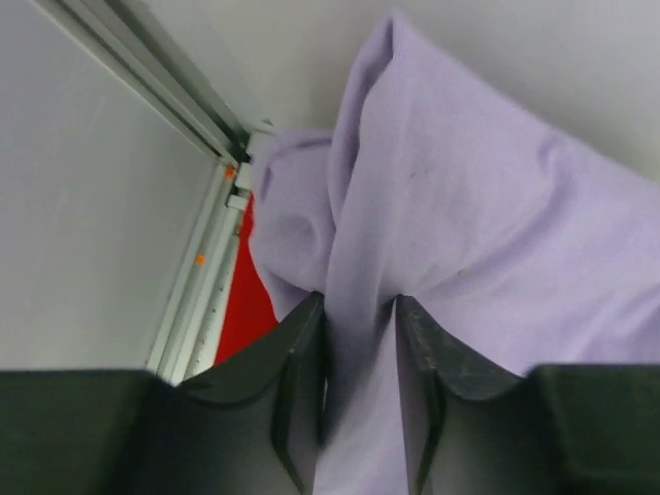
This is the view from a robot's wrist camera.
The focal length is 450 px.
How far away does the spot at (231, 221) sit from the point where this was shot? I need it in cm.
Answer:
38 cm
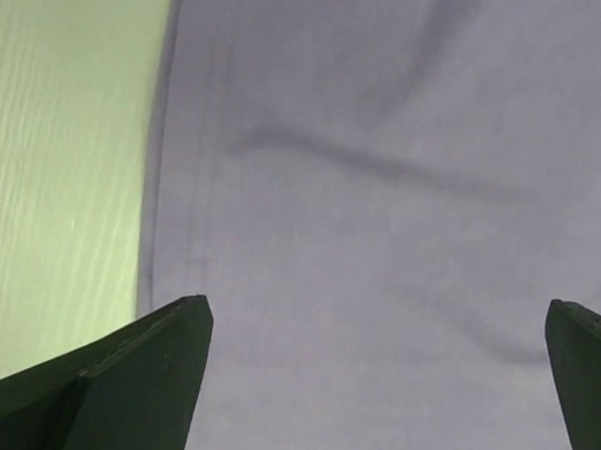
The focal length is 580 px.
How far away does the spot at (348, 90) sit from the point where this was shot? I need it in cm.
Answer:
23 cm
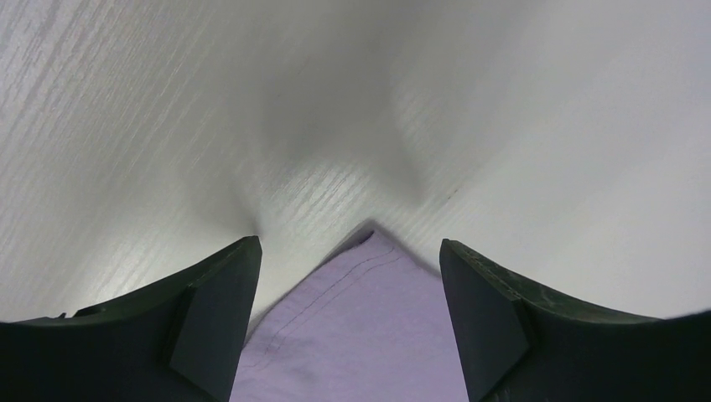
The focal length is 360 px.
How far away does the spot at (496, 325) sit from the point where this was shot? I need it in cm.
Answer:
9 cm
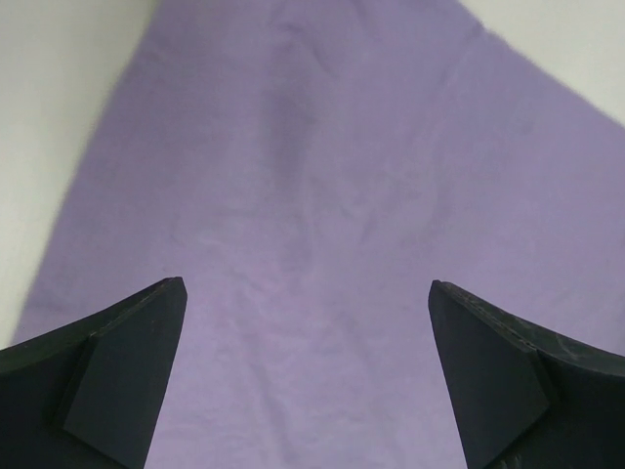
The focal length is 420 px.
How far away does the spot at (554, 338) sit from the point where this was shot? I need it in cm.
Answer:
9 cm
